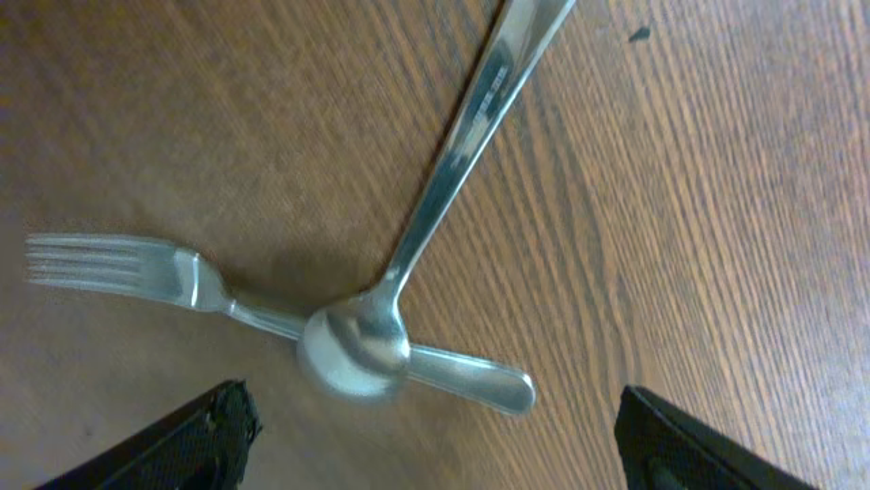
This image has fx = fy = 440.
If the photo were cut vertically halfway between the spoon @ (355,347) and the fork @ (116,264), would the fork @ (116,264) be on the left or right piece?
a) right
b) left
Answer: b) left
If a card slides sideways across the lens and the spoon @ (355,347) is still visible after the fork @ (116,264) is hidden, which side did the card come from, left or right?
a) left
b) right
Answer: a) left
